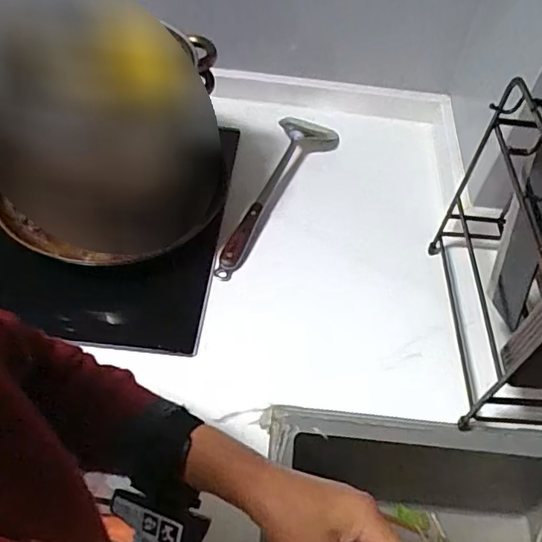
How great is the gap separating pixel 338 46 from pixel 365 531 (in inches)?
33.12

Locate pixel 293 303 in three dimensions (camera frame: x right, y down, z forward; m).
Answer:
(0.031, 0.044, 0.725)

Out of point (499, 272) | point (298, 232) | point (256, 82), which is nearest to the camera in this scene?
point (499, 272)

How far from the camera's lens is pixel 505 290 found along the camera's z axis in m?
0.560

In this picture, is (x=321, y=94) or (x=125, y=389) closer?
(x=125, y=389)

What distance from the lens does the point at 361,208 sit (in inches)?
32.33

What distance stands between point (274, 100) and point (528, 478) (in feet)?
2.298

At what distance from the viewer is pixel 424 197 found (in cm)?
83.0

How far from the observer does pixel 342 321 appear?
70.5cm

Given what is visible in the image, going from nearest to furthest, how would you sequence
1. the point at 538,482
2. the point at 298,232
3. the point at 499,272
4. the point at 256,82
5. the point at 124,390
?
the point at 124,390 → the point at 499,272 → the point at 538,482 → the point at 298,232 → the point at 256,82

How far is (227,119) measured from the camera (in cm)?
98.7

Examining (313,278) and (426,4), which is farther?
(426,4)

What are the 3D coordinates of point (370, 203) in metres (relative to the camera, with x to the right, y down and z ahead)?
(0.157, -0.106, 0.829)

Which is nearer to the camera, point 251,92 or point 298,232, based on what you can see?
point 298,232

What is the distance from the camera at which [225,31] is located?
37.04 inches

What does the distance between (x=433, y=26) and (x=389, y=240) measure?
0.417 meters

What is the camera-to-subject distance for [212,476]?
1.205 feet

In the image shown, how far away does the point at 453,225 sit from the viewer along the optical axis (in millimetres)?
741

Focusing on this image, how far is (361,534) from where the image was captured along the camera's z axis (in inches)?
13.78

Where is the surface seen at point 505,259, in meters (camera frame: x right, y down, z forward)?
(0.248, -0.012, 0.553)

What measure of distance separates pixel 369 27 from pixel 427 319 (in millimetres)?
528

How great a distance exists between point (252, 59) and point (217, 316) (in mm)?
568

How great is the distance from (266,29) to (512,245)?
23.89 inches
